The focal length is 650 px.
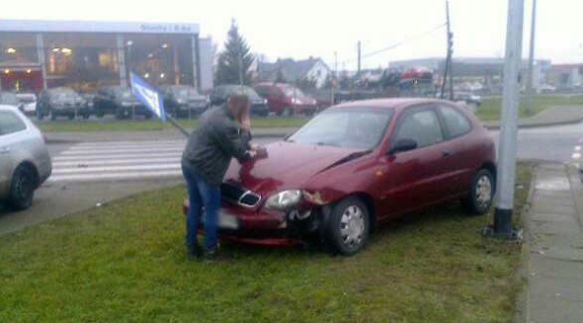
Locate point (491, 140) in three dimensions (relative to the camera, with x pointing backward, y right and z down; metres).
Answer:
(-8.17, 2.54, -0.26)

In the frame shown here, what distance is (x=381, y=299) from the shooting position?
4.84 m

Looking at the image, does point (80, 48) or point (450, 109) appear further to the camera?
point (80, 48)

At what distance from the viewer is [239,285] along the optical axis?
5.26 meters

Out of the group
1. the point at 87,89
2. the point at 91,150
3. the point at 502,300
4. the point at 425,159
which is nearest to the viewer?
the point at 502,300

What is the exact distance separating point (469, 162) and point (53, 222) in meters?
5.03

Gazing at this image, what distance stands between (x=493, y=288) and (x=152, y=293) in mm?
2694

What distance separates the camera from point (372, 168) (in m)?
6.36

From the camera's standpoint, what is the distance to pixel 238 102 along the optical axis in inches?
237

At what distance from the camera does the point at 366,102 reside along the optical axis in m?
7.58

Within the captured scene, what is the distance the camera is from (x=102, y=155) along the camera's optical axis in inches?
641

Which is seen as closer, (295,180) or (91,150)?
(295,180)

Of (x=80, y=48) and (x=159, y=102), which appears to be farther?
(x=80, y=48)

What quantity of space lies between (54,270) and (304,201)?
2.30 m

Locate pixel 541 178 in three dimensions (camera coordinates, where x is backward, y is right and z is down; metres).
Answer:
(-10.93, 4.23, 0.28)

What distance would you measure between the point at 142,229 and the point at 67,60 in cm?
4907

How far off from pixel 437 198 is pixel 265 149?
6.65 feet

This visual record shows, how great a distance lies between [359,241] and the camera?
6.18m

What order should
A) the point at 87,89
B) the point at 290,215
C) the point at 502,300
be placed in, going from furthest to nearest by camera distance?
1. the point at 87,89
2. the point at 290,215
3. the point at 502,300

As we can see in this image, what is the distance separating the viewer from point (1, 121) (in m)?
8.88

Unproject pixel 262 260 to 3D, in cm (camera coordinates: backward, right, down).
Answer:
(-591, -27, 90)

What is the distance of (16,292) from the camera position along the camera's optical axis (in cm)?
517

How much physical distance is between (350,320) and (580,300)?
6.14 ft
